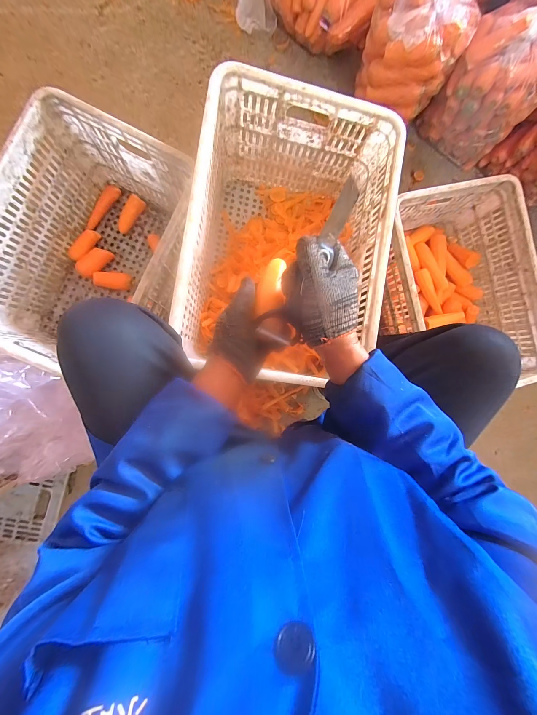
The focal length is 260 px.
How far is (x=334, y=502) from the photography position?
0.221 metres

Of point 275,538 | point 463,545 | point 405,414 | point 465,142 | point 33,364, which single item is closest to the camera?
point 463,545

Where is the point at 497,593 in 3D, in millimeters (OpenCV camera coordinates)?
(121, 125, 140)

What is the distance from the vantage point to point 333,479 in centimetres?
24.5

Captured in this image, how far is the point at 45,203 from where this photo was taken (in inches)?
24.99

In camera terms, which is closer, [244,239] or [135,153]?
[135,153]

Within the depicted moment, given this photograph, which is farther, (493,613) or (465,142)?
(465,142)

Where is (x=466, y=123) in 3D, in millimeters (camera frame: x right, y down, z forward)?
(593, -700, 790)

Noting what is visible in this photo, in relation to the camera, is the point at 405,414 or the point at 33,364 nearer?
the point at 405,414

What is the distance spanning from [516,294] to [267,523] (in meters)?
0.904

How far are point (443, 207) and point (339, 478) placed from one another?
0.835m

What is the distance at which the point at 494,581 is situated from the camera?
0.476 ft

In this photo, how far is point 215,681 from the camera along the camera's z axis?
0.129 m

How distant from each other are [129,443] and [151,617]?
17.1 cm

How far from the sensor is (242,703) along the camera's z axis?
4.79 inches

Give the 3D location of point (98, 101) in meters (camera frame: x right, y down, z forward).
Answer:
(-0.515, -0.778, 0.801)

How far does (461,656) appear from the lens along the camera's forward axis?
128 millimetres

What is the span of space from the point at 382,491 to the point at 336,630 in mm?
106

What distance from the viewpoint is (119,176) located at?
732mm

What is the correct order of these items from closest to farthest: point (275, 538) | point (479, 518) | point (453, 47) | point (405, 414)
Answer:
point (275, 538) → point (479, 518) → point (405, 414) → point (453, 47)

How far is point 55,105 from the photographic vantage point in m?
0.557

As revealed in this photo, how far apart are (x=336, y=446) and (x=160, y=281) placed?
0.558 m

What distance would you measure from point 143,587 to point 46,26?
141.5 centimetres
